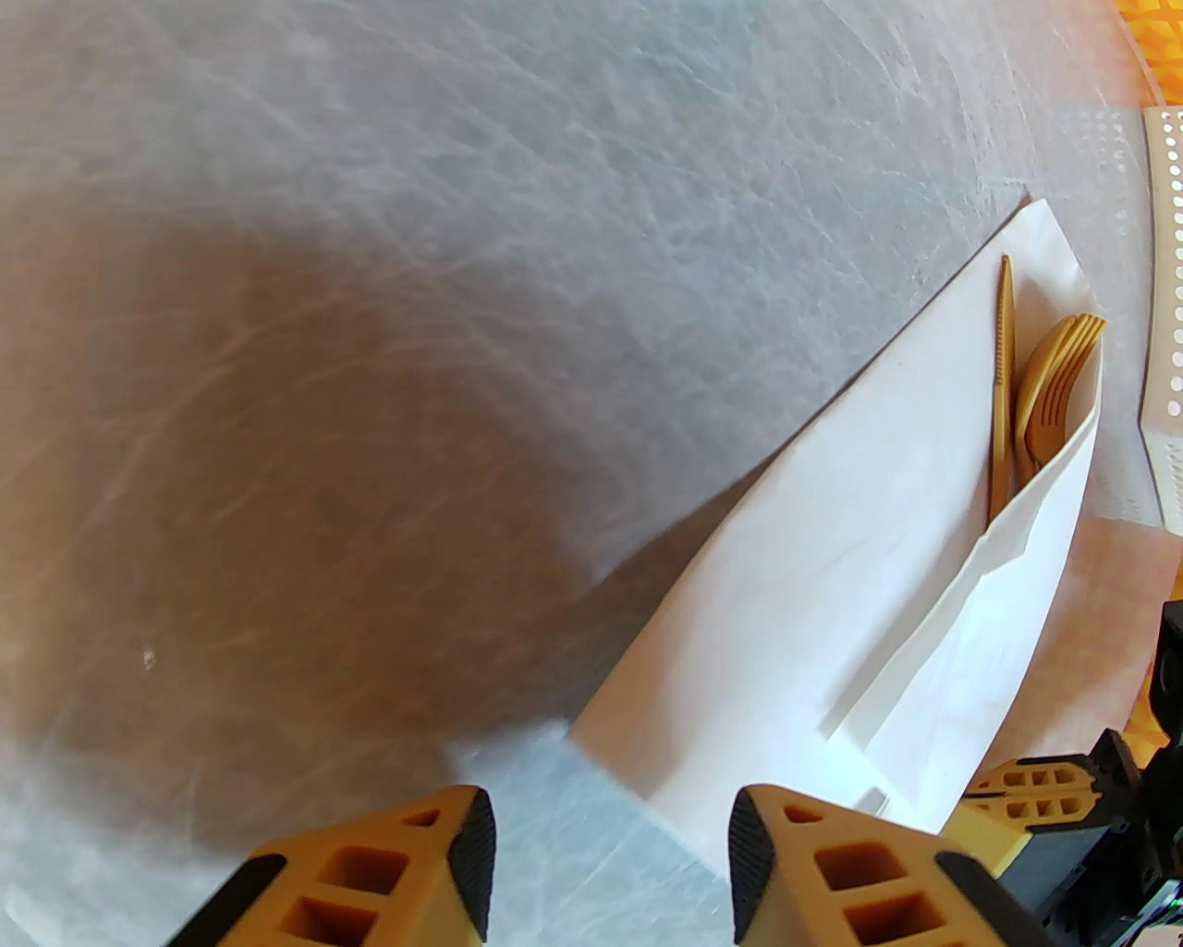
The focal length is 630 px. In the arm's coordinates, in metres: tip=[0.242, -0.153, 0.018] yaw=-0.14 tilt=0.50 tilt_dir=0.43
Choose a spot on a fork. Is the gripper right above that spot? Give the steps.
Fork: pixel (1049, 415)
Spot straight below the gripper: (533, 742)
Gap right in the image ~ 0.157 m
Gap up in the image ~ 0.057 m
Image right, in the arm's axes = (cos(yaw), sin(yaw)) = (cos(-0.14), sin(-0.14)) = (0.990, -0.140)
Image up, in the arm's axes = (-sin(yaw), cos(yaw)) = (0.140, 0.990)
Move = gap right * image right + gap up * image up = 0.157 * (0.990, -0.140) + 0.057 * (0.140, 0.990) = (0.163, 0.034) m
New position = tip + move = (0.242, -0.153) + (0.163, 0.034) = (0.405, -0.119) m
Length of the move = sqrt(0.163**2 + 0.034**2) = 0.167 m
Lined up (within 0.02 m)? 0.167 >= 0.02, so no
